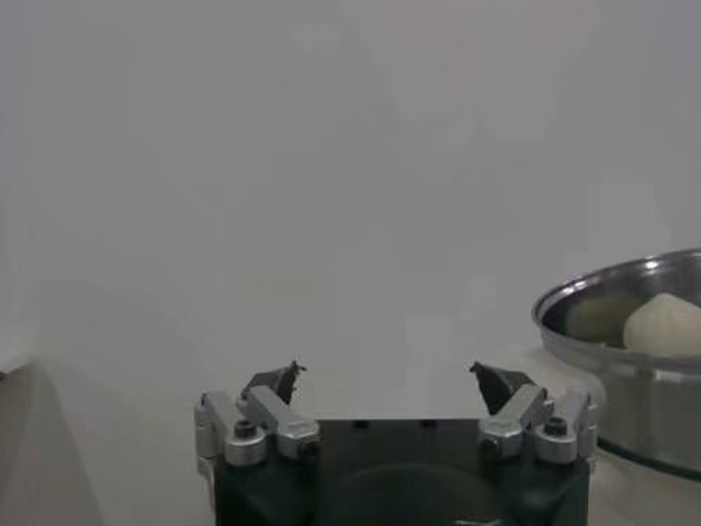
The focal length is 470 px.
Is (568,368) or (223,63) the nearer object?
(568,368)

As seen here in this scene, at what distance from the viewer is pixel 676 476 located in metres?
0.27

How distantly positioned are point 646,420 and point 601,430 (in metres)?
0.04

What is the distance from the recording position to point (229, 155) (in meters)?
0.62

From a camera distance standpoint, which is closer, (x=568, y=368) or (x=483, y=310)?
(x=568, y=368)

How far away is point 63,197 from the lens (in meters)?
0.62

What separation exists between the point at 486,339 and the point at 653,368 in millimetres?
399

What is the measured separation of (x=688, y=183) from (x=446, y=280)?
1.172 feet

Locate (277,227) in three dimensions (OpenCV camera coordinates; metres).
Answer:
(-0.098, -0.047, 0.636)

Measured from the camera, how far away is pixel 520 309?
65.6 centimetres

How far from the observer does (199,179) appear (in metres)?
0.62

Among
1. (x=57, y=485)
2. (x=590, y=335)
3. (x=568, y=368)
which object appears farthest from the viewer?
(x=57, y=485)

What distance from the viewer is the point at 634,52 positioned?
60.1 centimetres

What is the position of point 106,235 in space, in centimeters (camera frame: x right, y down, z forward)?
(-32.7, -3.7, 63.3)

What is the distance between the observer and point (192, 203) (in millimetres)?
630

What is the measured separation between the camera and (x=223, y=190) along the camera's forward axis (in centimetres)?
62.8

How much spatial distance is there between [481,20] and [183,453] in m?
0.72

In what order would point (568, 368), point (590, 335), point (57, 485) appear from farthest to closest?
point (57, 485) > point (590, 335) > point (568, 368)

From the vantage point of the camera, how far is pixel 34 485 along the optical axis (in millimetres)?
691

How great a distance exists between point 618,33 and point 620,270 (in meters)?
0.35

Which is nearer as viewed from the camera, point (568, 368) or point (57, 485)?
point (568, 368)

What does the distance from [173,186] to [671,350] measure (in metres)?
0.59

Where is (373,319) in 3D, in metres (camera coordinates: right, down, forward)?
(0.032, 0.079, 0.658)
